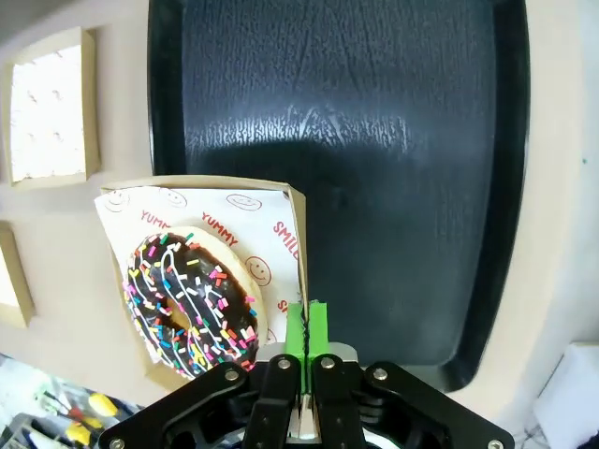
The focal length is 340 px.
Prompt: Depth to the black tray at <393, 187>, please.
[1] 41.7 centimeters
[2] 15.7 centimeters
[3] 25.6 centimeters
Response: [3] 25.6 centimeters

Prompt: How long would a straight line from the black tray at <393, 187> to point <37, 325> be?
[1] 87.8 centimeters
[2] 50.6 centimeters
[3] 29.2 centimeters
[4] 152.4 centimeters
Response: [2] 50.6 centimeters

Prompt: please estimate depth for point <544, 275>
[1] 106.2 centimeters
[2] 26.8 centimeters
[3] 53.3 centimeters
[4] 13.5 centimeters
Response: [2] 26.8 centimeters

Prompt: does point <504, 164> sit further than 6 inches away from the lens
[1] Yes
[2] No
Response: [1] Yes

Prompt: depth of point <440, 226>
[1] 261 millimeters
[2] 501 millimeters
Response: [1] 261 millimeters

